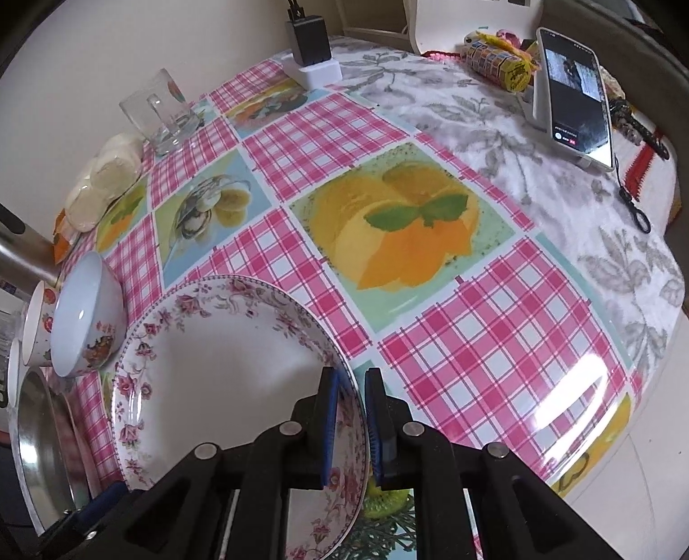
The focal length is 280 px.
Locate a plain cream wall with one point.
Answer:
[117, 44]

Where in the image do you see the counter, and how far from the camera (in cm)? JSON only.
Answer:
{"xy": [499, 345], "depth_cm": 12.9}

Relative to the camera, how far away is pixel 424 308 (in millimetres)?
148

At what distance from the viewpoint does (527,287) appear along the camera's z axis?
13.8cm

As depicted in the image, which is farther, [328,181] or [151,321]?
[328,181]

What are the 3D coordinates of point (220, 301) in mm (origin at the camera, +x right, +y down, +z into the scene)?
(-74, 12, 154)

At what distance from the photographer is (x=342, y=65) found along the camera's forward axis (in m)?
0.307

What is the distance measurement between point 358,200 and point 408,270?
0.211ft

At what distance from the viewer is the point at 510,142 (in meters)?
0.189

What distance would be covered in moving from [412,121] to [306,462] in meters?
0.260

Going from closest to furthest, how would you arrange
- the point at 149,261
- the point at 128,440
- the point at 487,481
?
the point at 487,481, the point at 128,440, the point at 149,261

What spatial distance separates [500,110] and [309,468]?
0.319 metres

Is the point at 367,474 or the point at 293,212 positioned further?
the point at 293,212

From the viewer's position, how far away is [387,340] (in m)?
0.145

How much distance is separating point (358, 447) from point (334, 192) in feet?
0.540

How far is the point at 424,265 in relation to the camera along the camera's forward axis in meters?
0.158

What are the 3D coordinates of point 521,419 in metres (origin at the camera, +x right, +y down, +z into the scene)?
(0.093, 0.071, 0.109)

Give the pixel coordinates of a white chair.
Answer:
[472, 17]

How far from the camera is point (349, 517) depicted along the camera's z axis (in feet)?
0.279

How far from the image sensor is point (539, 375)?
116 mm
